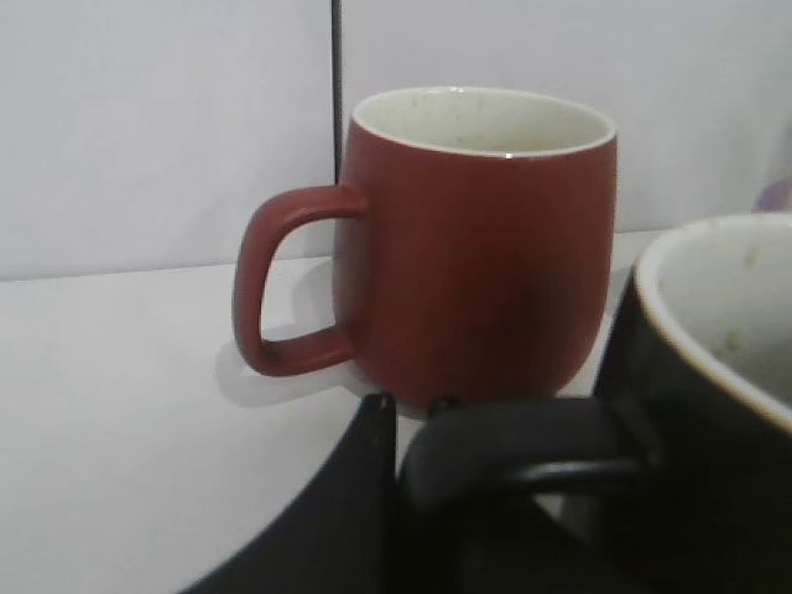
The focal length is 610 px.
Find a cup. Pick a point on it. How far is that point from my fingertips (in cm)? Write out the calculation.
Where the fingertips would meet: pixel (410, 454), depth ≈ 12.0 cm
Cup: pixel (472, 203), depth ≈ 15.2 cm
Forward = object depth - fingertip depth = 15.2 - 12.0 = 3.2 cm
Right of the fingertips ≈ 1.6 cm
Down from the fingertips ≈ -5.3 cm
Distance = √(forward² + right² + down²) = √(3.2² + 1.6² + (-5.3)²) = 6.4 cm
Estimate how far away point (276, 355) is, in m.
0.175
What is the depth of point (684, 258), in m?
0.097
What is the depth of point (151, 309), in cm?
23.3
